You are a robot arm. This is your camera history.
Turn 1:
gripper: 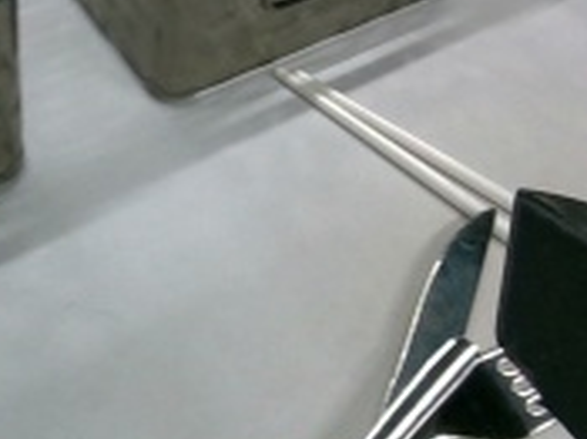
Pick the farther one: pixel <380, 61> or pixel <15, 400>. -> pixel <380, 61>
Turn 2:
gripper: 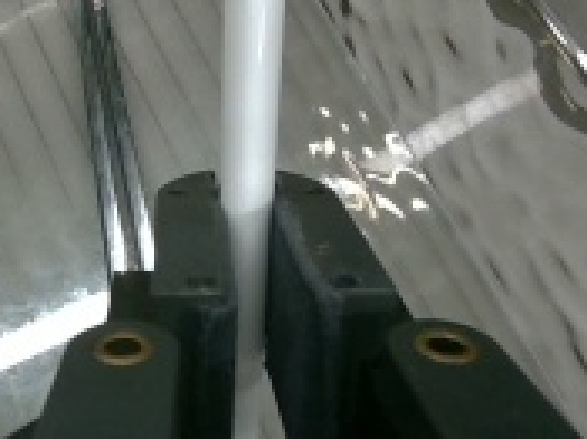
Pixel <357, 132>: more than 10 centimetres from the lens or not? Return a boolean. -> true
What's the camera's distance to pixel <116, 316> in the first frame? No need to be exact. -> about 20 centimetres
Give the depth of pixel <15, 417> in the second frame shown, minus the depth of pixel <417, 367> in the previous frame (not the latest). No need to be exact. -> -4 centimetres
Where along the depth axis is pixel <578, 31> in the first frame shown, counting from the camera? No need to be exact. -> about 33 centimetres
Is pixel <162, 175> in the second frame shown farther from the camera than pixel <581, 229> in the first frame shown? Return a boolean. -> true
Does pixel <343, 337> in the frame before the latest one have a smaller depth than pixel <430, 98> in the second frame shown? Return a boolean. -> false
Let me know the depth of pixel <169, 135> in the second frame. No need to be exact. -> about 20 centimetres
